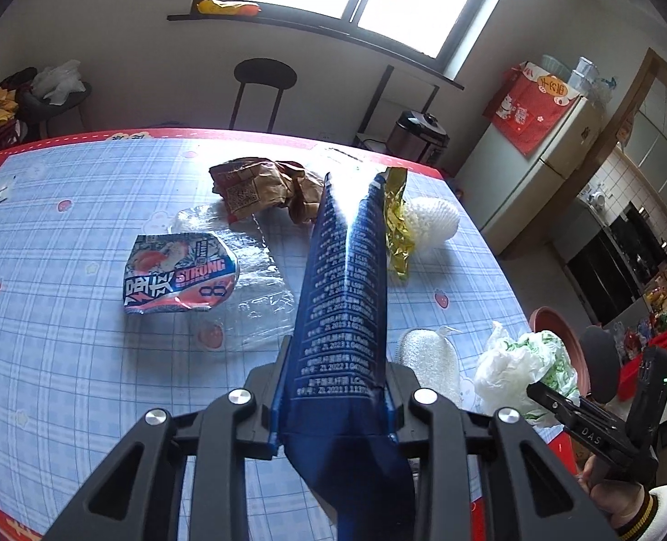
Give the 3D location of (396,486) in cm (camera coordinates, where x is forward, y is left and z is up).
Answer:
(7.1, -2.1, -7.2)

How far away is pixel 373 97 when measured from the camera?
126.5cm

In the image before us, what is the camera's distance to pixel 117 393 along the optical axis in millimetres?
172

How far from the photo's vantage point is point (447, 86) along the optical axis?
128.4 centimetres

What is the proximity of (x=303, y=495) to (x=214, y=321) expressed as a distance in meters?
0.177

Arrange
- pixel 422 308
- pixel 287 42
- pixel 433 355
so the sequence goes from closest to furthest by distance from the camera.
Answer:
pixel 433 355 < pixel 422 308 < pixel 287 42

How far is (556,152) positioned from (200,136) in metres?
1.700

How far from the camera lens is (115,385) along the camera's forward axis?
175 mm

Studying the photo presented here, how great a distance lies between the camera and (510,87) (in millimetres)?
1201

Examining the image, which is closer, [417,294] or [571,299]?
[417,294]

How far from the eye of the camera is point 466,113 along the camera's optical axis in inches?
57.88

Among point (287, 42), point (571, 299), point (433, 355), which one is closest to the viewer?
point (433, 355)

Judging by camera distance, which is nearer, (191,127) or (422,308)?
(422,308)

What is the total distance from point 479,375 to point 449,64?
71.15 inches

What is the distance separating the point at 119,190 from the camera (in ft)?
0.982

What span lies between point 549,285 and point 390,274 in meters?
2.697

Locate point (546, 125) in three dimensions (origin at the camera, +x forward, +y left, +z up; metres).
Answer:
(1.072, -1.195, 0.824)

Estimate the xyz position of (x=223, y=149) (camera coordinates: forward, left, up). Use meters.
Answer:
(0.424, 0.188, 0.209)

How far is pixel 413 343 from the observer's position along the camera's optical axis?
28.4 centimetres

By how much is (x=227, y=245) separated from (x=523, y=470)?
29.0 centimetres

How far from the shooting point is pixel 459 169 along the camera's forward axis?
1.885 m

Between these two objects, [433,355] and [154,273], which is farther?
[433,355]

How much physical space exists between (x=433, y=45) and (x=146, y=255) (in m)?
1.829
